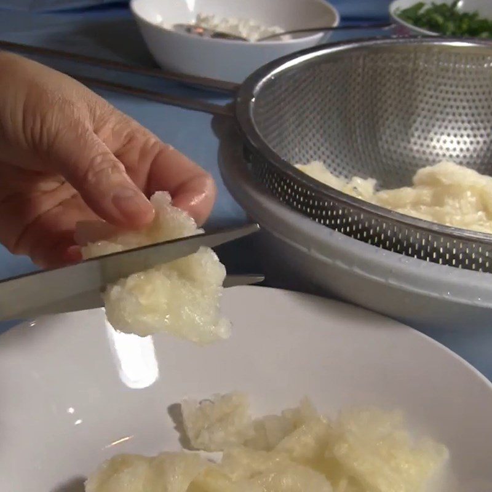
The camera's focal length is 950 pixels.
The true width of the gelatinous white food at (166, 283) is 58 mm.
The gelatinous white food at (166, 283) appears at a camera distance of 445 mm.
